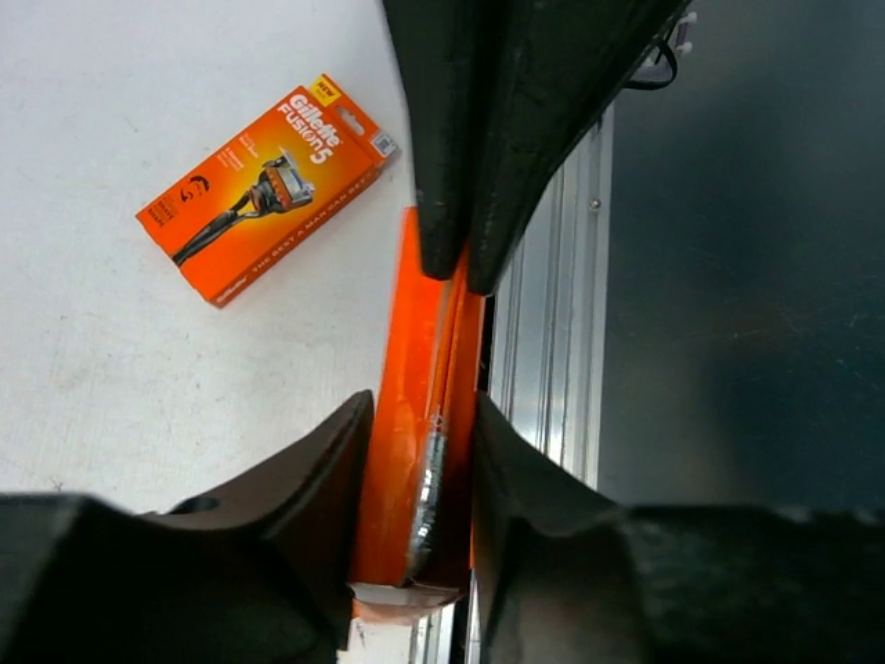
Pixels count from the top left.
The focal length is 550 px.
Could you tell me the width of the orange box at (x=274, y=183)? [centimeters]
approx. 10.2 centimeters
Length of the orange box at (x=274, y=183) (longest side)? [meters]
approx. 0.196 meters
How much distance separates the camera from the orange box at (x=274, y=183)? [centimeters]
approx. 44.0 centimeters
